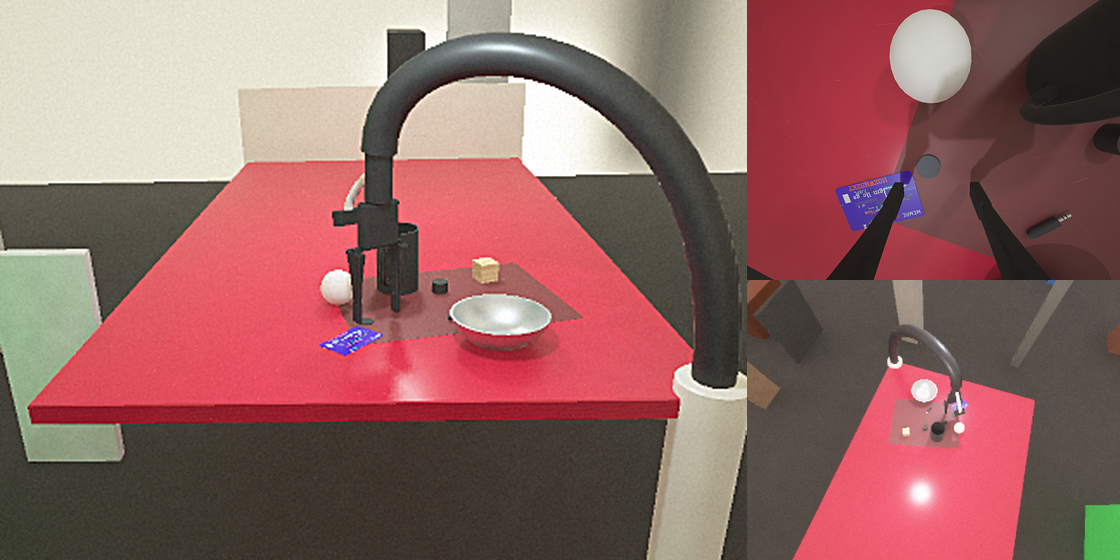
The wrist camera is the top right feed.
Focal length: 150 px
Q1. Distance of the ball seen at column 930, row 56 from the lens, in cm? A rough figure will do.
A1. 8 centimeters

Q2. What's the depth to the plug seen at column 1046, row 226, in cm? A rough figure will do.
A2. 15 centimeters

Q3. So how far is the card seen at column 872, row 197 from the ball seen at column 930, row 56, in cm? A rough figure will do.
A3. 15 centimeters

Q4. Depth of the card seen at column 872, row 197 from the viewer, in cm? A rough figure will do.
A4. 16 centimeters

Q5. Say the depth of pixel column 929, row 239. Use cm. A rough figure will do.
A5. 17 centimeters

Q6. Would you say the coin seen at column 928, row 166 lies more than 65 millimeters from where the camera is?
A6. yes

